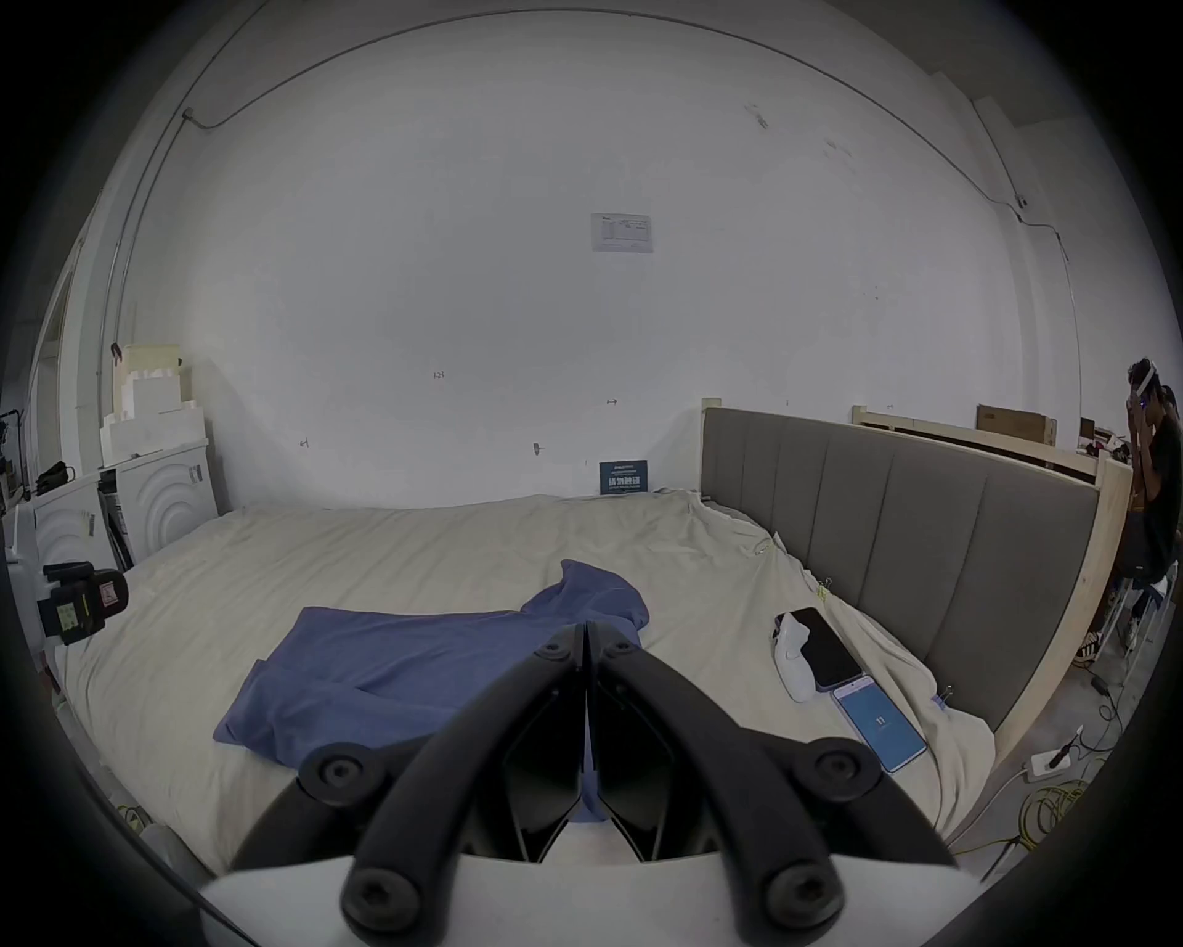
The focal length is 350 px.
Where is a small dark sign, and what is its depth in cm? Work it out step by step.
Location: (618, 475)
Endpoints: (600, 478), (647, 476)
Span in pixels = √((647 - 600)² + (478 - 476)²) = 47 px
Actual span ≈ 17.4 cm
Depth = focal length × actual span / span in pixels = 350 × 17.4 / 47 = 129.6 cm
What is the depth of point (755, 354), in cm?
122.5
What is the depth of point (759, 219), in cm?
109.2
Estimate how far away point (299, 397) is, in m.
1.07
